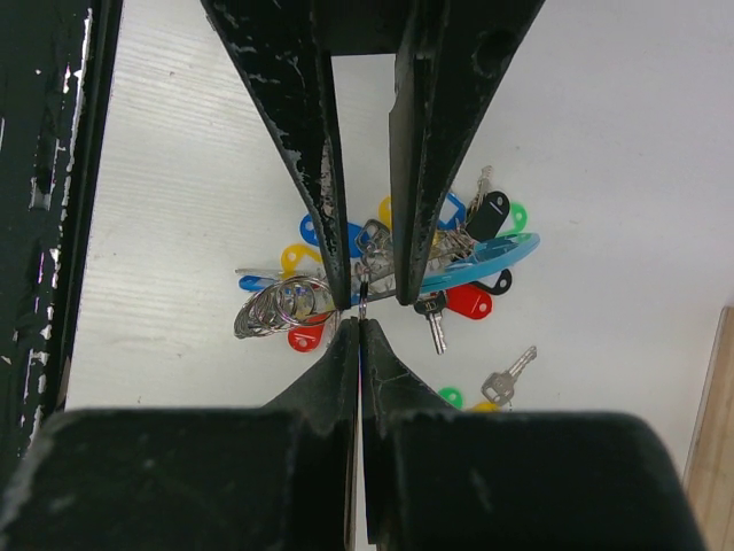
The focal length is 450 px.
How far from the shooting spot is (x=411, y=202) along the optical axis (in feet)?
0.368

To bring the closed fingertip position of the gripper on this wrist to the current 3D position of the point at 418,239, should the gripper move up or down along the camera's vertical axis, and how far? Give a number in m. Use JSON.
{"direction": "up", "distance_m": 0.027}

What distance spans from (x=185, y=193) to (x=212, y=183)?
0.018 meters

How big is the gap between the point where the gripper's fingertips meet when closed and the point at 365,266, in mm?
158

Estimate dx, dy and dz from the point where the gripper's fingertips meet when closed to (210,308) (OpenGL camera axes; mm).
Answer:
(-101, -4, -144)

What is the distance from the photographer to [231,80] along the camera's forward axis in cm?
28.0

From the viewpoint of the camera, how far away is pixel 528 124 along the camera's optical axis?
31.6 cm

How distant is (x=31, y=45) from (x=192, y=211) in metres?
0.127

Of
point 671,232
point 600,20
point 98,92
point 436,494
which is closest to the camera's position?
point 436,494

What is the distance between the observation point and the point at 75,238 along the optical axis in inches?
10.82

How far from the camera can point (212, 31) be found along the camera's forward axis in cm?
27.5

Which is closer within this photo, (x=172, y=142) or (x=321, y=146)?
(x=321, y=146)

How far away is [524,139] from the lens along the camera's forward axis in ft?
1.038

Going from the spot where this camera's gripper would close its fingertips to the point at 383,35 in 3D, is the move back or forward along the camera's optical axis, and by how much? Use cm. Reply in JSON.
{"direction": "back", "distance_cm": 2.6}

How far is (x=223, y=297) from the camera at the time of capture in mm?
294

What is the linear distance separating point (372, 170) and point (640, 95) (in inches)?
8.27

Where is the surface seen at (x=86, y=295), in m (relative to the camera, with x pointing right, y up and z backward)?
(-0.177, -0.012, -0.280)

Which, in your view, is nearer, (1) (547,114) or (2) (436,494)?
(2) (436,494)

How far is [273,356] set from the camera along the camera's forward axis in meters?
0.304

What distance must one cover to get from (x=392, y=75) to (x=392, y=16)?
0.196 m

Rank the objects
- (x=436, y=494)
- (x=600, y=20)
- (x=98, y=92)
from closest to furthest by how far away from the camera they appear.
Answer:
1. (x=436, y=494)
2. (x=98, y=92)
3. (x=600, y=20)

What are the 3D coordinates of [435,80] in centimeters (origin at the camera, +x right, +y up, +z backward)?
(1.3, 3.8, -8.8)

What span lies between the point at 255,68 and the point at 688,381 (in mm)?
420

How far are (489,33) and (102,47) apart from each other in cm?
27.5

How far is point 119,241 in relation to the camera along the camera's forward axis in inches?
11.02

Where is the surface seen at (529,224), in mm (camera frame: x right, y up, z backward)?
(118, 38, -324)
